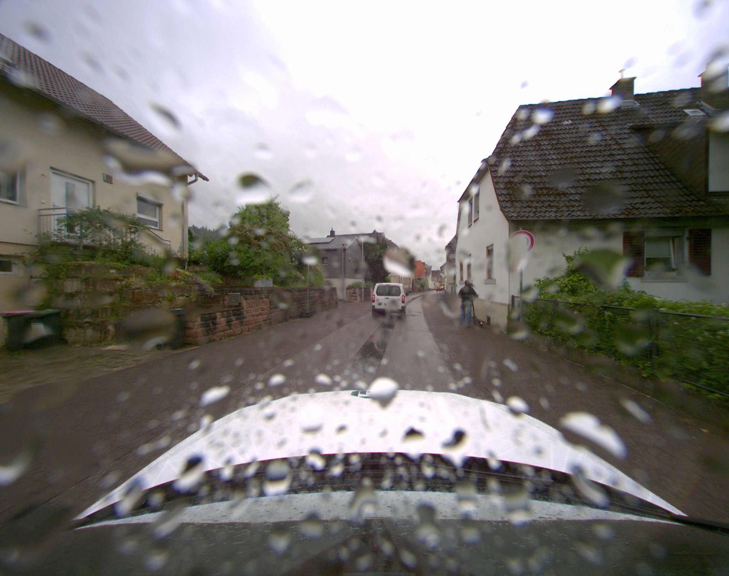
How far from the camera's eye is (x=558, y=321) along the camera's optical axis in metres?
5.78

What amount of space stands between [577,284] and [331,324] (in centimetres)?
823

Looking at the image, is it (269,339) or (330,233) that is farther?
(330,233)

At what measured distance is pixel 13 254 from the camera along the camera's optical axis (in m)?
7.06

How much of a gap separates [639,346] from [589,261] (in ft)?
13.1

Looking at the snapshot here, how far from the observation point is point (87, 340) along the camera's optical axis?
693cm

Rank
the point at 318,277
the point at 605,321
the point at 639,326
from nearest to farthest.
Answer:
the point at 639,326
the point at 605,321
the point at 318,277

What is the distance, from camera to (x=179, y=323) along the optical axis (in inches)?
254

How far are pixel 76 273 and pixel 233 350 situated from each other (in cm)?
496

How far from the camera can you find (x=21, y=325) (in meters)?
6.54

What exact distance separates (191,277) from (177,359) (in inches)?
188

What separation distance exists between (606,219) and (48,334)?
14402 mm

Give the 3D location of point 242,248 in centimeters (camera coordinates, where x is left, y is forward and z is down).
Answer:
(582, 1252, -171)

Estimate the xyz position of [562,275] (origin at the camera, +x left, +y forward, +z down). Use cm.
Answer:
(-510, 721, -29)

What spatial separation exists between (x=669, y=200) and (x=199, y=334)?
13516mm

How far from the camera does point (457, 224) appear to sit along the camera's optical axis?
16.1 metres

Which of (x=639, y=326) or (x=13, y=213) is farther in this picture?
(x=13, y=213)

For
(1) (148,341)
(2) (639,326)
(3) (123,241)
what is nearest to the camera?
(2) (639,326)

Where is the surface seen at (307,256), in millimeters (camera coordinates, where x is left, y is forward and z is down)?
(3759, 16550, -1769)

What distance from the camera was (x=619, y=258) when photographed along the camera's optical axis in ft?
25.7

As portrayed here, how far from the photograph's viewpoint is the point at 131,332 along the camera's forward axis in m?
7.39

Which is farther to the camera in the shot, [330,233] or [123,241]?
[330,233]

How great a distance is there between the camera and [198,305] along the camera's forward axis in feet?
31.4
